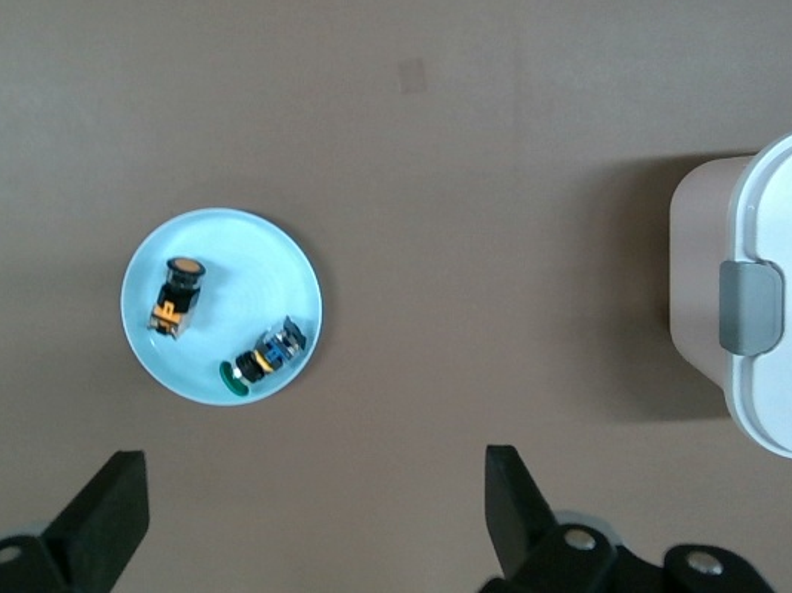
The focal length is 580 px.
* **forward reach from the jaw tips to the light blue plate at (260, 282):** 37.7 centimetres.
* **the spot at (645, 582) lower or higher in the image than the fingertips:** Lower.
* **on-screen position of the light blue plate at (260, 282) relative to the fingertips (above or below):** Above.
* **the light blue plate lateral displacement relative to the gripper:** 8.0 centimetres to the left.
